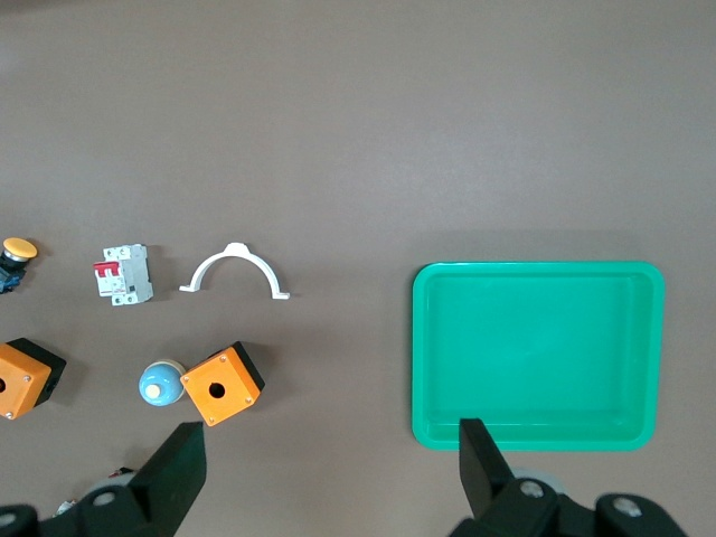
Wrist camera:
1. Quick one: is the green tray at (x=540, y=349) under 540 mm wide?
Yes.
